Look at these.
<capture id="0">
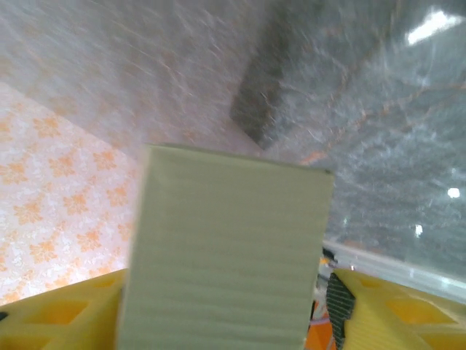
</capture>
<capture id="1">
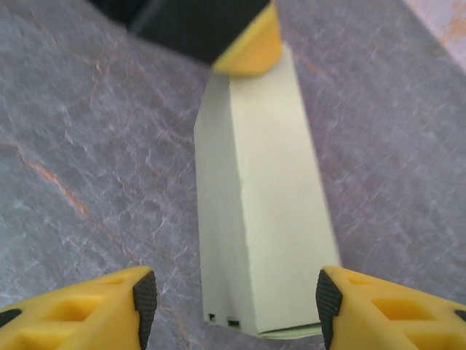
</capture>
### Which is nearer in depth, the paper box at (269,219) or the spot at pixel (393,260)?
paper box at (269,219)

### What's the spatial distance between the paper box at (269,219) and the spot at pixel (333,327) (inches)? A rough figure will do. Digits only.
2

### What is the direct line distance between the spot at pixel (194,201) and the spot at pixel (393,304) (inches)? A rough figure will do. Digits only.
7

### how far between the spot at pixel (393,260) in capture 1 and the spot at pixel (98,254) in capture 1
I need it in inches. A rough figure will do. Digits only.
9

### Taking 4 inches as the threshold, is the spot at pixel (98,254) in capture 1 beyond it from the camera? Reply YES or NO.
YES

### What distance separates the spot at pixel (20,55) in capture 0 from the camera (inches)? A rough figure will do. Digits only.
11

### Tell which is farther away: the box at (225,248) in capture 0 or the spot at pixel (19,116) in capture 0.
spot at pixel (19,116) in capture 0

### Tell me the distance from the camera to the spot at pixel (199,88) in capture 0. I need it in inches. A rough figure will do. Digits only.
6

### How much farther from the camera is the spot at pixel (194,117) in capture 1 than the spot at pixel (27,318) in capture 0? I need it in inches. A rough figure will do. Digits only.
7

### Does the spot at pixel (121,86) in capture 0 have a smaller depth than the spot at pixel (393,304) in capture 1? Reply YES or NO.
NO

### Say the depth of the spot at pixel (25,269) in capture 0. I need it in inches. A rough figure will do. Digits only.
25

